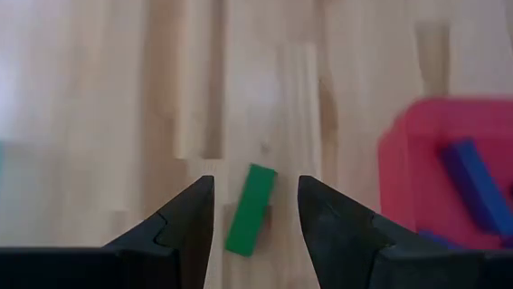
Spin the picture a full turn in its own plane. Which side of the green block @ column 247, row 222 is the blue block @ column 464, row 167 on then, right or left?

Right

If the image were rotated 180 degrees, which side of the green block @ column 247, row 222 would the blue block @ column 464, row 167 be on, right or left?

Left

